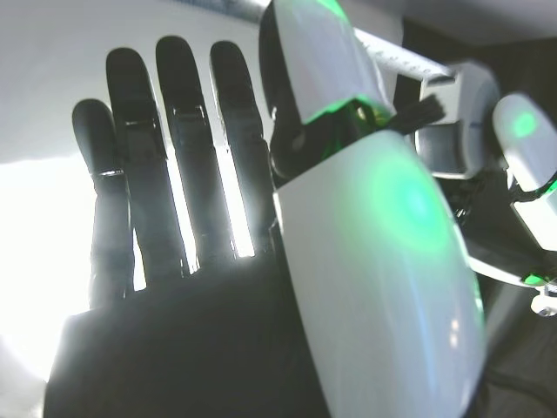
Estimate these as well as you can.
Query: Measure the surface at <533, 77> to the surface at <29, 155>, straight line. Answer in inches. Leave out the unit.
Result: 28.6
Query: how far away is the surface at <480, 43> from the camera in this shot
Answer in inches. Leave out the unit.
Result: 18.6
Query: How far from the camera would you say the surface at <29, 155> is, in inches? Leave out the unit.
Result: 10.1
Query: Can you estimate how far the surface at <480, 43> is from the surface at <64, 119>, in inches? Leave out the unit.
Result: 25.5
Query: Please give distance of the surface at <50, 213> from the surface at <24, 224>. Answer in inches. Leave out the unit.
Result: 1.0
Query: Compare the depth of the surface at <50, 213> and the surface at <533, 77>. Which is farther?
Result: surface at <533, 77>
Query: Give me the range from the camera to the surface at <24, 224>. Answer in inches. Leave out the unit.
Result: 10.8
Query: The surface at <7, 102> is how far from the camera, in inches? Leave out the unit.
Result: 9.3
